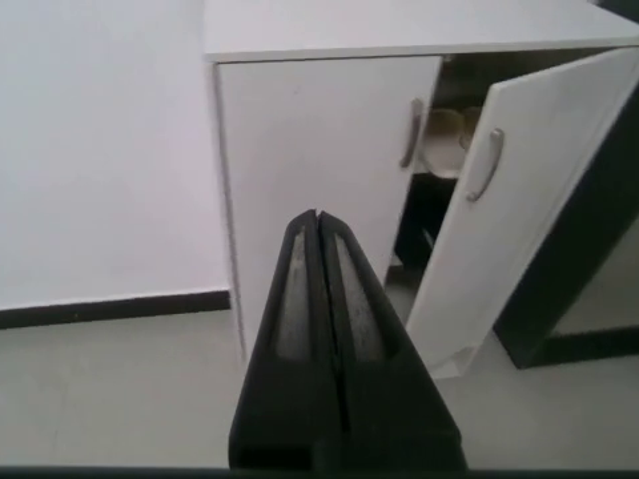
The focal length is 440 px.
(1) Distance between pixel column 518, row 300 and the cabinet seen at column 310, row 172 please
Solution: About 68.3cm apart.
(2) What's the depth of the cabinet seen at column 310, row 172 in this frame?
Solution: I'd say 51.5cm.
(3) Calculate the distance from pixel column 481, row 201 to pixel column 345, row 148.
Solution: I'd say 19.8cm.
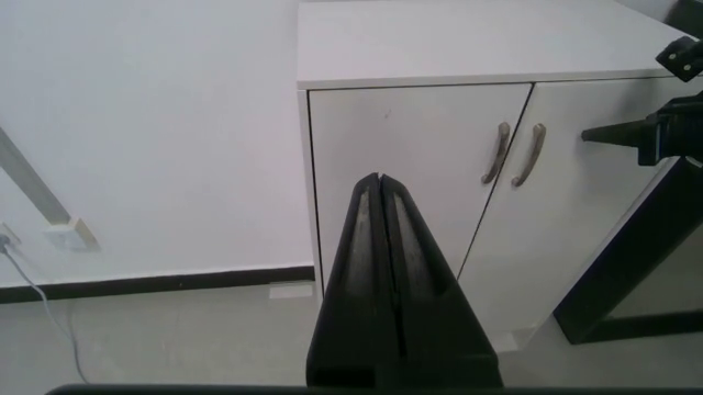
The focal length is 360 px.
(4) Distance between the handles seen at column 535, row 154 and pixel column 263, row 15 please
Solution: About 42.8cm apart.
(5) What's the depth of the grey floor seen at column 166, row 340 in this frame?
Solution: I'd say 90.2cm.
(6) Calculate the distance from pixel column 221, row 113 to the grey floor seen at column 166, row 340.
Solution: I'd say 61.2cm.
